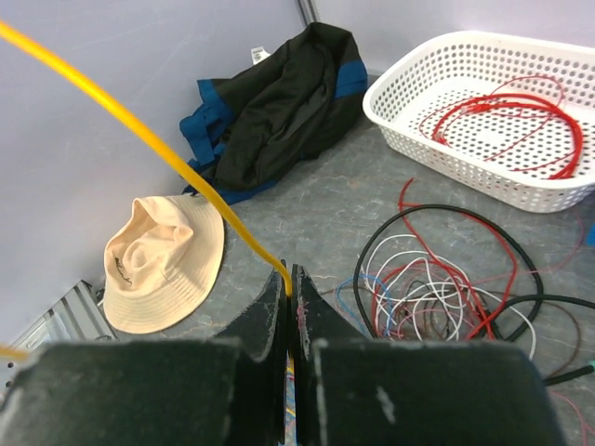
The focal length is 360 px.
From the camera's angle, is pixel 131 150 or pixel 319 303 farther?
pixel 131 150

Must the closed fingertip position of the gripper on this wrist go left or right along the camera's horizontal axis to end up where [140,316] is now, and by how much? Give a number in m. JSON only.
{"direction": "left", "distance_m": 0.243}

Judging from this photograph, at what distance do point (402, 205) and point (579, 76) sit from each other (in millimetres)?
299

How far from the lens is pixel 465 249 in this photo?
469 millimetres

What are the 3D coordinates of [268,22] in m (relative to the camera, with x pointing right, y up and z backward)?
(-0.057, 0.420, -0.753)

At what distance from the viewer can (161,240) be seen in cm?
60.3

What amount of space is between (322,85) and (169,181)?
1.192 ft

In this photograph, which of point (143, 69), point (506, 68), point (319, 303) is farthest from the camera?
point (143, 69)

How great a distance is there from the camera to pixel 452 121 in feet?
1.968

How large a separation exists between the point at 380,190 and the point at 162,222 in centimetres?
36.8

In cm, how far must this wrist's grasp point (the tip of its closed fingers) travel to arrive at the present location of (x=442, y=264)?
35.5

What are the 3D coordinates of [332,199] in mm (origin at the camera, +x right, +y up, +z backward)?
(60, 41, -601)

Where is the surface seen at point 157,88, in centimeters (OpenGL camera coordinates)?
(-25.1, 24.6, -65.7)

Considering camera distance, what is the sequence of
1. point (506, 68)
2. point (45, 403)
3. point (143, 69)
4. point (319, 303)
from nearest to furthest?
point (45, 403)
point (319, 303)
point (506, 68)
point (143, 69)

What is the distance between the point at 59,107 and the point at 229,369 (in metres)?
0.677

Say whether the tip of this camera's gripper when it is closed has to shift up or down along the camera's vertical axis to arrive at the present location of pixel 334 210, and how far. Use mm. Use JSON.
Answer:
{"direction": "up", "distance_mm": 42}

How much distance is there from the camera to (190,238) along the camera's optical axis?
58.3 cm

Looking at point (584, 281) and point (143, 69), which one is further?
point (143, 69)

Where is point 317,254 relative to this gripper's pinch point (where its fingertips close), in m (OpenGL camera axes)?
(0.035, -0.025, -0.399)

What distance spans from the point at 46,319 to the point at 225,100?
523 mm

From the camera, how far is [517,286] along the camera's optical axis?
1.374ft

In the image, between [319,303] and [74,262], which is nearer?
[319,303]

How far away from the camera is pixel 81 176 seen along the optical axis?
2.064 ft

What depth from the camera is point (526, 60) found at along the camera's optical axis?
0.545m

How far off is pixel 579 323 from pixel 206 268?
49.5 cm

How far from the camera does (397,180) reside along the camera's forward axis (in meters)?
0.576

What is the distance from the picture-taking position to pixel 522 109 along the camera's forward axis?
22.12 inches
